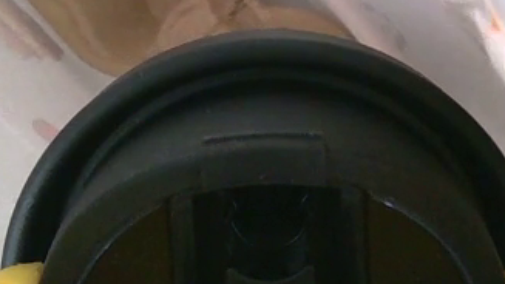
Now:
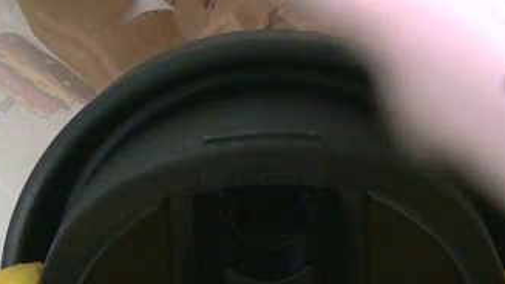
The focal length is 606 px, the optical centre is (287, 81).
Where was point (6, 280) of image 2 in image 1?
on the gripper
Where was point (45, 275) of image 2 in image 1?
on the gripper
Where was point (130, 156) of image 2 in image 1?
on the gripper
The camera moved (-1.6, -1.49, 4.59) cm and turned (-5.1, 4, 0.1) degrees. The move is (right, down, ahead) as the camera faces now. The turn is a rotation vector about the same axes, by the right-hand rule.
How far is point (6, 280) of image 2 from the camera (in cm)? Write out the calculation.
Match in image 1: it moves with the camera, so can't triangulate
Estimated depth ≈ 8.6 cm
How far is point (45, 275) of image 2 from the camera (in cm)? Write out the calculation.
Match in image 1: it moves with the camera, so can't triangulate
Estimated depth ≈ 8.0 cm
